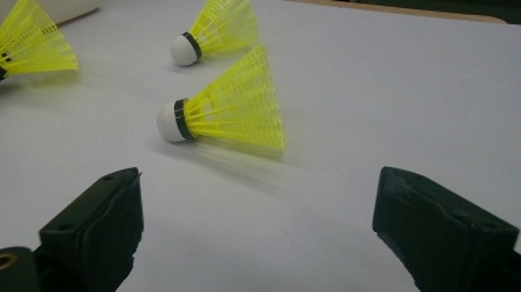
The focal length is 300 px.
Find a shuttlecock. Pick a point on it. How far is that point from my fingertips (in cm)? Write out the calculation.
Where the fingertips would meet: at (255, 180), depth ≈ 11.2 cm
Shuttlecock: at (223, 31), depth ≈ 27.8 cm
Forward = object depth − fingertip depth = 27.8 − 11.2 = 16.6 cm
Right of the fingertips ≈ -1.7 cm
Down from the fingertips ≈ -13.0 cm
Distance = √(forward² + right² + down²) = √(16.6² + (-1.7)² + (-13.0)²) = 21.2 cm
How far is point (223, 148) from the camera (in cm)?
19.8
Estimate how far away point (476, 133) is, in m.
0.202
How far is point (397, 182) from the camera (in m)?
0.086
